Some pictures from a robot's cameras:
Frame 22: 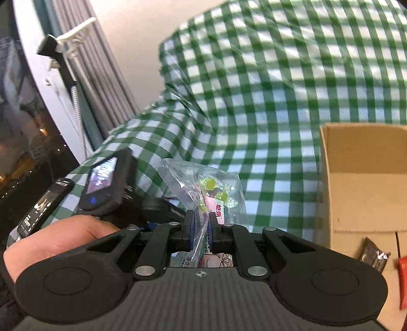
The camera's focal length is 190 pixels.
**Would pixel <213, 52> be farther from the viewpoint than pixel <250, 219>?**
yes

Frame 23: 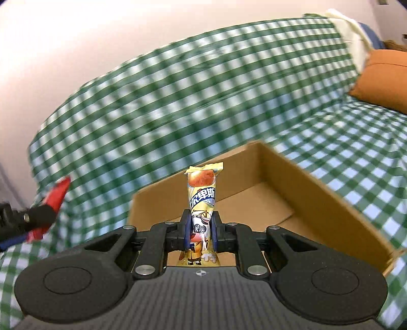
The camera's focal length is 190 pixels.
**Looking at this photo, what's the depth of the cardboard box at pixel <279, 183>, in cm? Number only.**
34.4

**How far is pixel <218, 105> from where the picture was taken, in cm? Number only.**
57.5

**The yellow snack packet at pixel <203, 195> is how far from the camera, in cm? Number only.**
14.0

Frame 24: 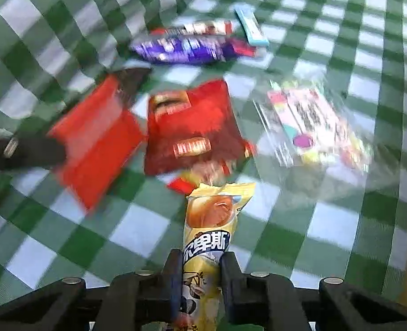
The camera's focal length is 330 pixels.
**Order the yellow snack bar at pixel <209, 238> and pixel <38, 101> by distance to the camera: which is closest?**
yellow snack bar at pixel <209, 238>

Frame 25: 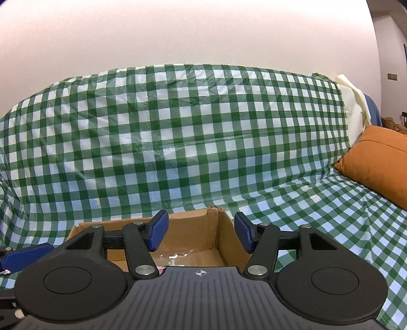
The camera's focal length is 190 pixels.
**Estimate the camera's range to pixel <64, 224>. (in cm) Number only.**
44.4

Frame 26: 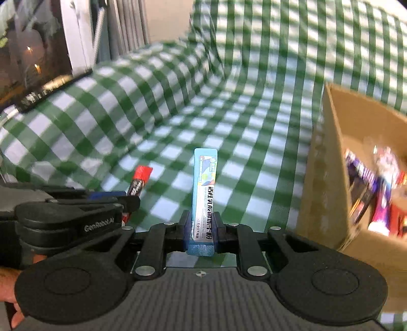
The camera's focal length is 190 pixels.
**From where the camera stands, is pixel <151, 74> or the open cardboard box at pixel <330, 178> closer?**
open cardboard box at pixel <330, 178>

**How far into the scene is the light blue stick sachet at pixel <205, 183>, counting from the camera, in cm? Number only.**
16.3

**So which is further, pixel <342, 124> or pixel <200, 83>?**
pixel <200, 83>

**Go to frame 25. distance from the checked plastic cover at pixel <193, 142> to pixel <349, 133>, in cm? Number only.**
78.6

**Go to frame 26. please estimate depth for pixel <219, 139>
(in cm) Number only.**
38.6

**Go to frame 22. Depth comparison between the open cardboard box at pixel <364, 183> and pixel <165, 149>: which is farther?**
pixel <165, 149>

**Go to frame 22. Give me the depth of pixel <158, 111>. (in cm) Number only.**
52.1

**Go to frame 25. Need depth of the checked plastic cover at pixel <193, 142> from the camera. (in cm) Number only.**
54.7

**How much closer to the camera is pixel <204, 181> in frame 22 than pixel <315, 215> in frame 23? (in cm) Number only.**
8.4

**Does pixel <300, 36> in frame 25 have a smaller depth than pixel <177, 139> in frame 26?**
no

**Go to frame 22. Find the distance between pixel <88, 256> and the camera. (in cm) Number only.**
5.7

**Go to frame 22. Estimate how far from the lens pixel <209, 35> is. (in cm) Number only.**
46.2

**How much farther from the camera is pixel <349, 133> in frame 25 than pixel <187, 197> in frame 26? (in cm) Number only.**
44.3

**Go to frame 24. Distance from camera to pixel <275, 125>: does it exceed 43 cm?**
no

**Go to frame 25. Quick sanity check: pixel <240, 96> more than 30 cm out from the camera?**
yes

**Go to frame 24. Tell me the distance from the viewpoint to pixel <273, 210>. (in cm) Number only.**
22.7

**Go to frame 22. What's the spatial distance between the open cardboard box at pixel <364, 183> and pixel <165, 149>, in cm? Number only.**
45.3

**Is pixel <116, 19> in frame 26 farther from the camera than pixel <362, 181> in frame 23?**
yes

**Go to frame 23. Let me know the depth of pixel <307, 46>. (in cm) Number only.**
56.1

